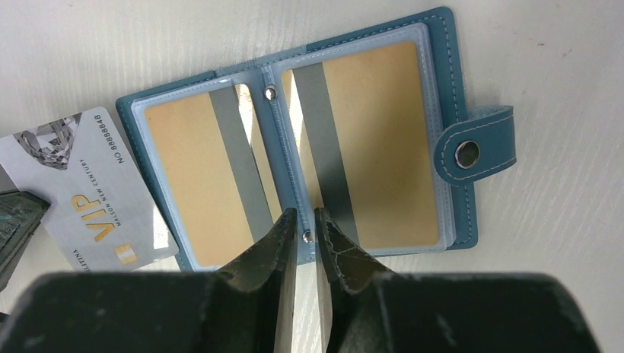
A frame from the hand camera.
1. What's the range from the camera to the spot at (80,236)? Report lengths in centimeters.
Somewhere near 17.1 centimetres.
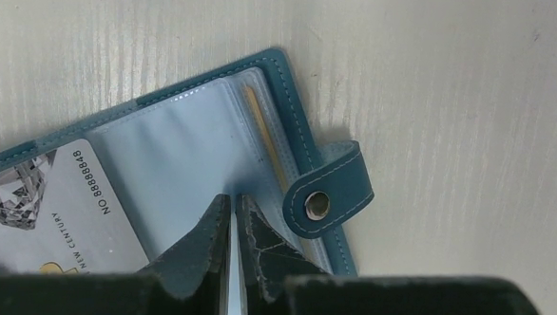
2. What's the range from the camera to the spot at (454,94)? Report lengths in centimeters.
Somewhere near 15.6 centimetres.
